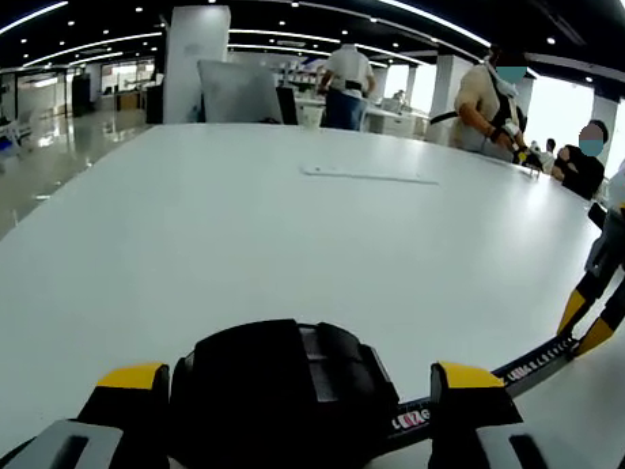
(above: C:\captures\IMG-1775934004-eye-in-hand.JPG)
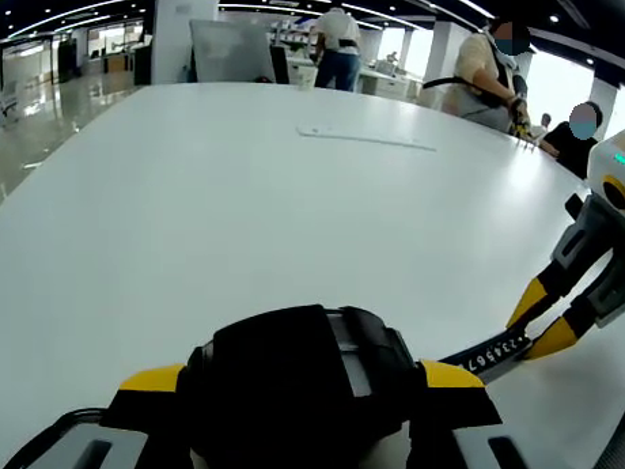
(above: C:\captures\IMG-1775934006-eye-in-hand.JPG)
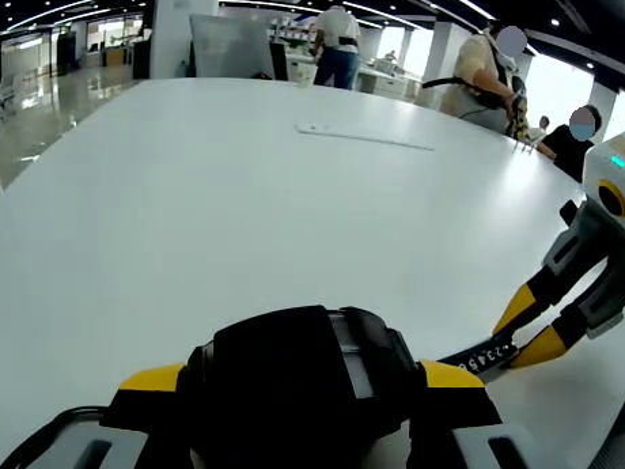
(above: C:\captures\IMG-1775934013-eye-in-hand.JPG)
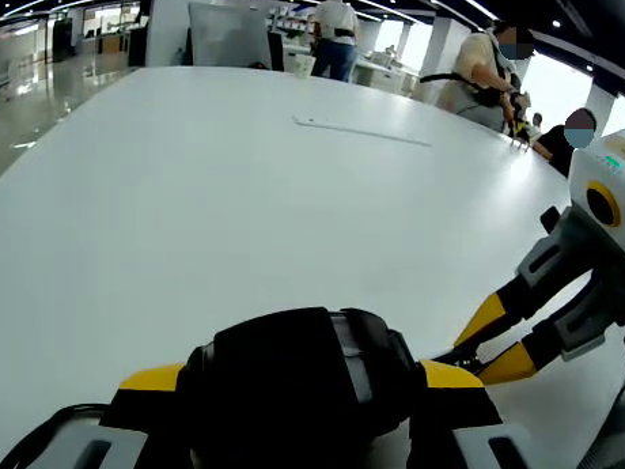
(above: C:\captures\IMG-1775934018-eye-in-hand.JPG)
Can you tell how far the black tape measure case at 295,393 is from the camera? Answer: That's 0.07 metres.
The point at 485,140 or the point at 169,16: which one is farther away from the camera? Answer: The farther one is the point at 169,16.
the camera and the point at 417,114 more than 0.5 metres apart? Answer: yep
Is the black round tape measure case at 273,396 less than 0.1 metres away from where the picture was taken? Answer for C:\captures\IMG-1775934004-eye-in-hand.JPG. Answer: yep
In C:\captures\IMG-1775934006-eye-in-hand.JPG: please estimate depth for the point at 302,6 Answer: 5.01 metres or so.
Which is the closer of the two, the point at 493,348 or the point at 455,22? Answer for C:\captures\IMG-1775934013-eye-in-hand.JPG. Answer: The point at 493,348, by the look of it.
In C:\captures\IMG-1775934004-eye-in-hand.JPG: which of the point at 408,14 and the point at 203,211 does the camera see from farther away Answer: That would be the point at 408,14.
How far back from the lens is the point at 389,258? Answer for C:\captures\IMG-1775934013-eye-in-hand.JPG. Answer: Estimated at 0.25 metres.
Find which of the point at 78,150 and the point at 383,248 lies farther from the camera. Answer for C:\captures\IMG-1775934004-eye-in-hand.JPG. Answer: The point at 78,150 is farther.
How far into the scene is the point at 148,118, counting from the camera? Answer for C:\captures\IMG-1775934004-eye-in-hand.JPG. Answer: The camera is 3.51 metres from the point at 148,118.
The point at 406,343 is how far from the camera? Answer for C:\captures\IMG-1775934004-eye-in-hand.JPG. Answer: About 0.20 metres.
